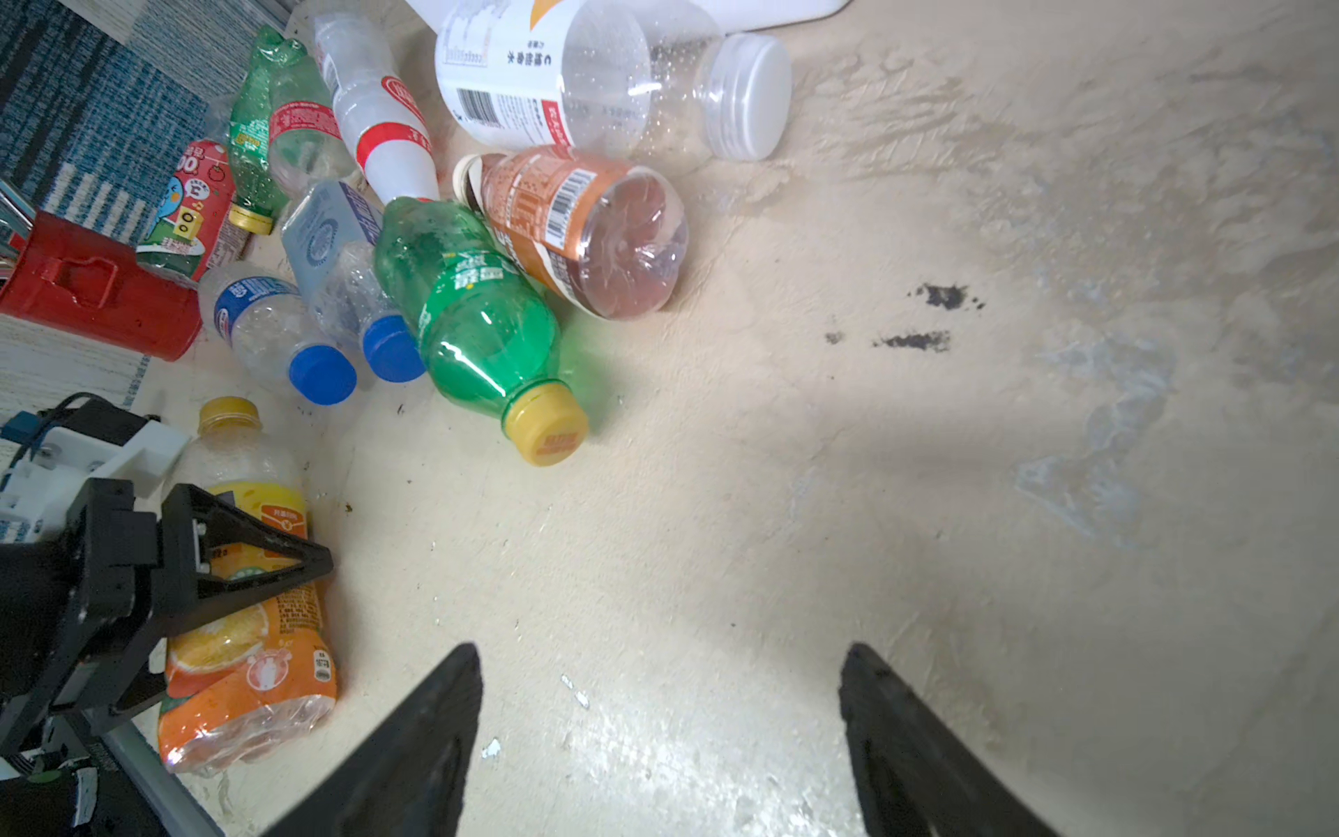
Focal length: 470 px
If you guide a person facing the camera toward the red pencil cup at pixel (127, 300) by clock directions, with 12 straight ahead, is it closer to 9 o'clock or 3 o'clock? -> 3 o'clock
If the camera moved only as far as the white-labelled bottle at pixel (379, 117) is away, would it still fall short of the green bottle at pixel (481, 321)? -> no
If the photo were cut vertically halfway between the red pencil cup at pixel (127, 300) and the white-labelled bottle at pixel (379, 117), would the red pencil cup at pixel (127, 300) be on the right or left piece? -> left
